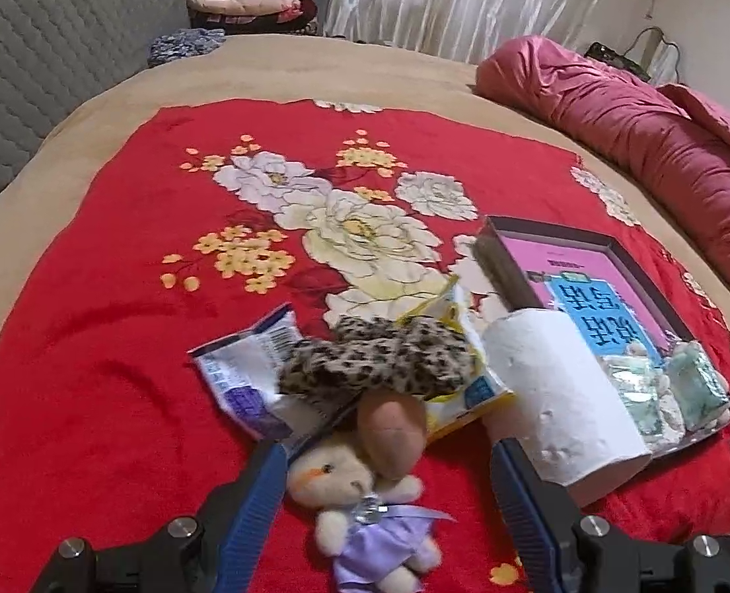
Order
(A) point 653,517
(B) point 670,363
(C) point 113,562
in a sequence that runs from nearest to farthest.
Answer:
(C) point 113,562 < (A) point 653,517 < (B) point 670,363

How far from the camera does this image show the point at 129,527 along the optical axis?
6.68 inches

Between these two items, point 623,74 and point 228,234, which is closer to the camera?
point 228,234

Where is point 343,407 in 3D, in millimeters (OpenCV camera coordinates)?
(-13, 62, 221)

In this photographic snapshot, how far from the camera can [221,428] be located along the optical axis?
0.227m

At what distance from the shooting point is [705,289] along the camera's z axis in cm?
52.1

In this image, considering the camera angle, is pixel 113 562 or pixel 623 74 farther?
pixel 623 74

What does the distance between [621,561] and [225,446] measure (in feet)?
0.708

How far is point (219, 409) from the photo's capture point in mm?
236

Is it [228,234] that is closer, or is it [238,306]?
[238,306]

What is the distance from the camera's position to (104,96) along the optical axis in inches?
27.04

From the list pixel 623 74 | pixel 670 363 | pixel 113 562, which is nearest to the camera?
pixel 113 562

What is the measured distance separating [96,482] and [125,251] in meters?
0.217

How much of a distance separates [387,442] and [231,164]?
420 millimetres

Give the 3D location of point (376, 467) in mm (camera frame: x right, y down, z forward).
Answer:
(5, 90, 201)

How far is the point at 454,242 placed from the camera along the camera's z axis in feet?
1.411

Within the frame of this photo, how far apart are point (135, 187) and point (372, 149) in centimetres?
33.2

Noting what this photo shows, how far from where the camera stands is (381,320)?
22.9 centimetres

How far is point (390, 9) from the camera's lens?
2.220 m

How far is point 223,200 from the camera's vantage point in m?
0.419

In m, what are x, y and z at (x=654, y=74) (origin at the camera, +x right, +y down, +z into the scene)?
(2.340, -1.959, 2.375)

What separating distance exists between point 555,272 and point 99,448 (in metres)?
0.456

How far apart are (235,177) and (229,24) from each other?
4.932ft
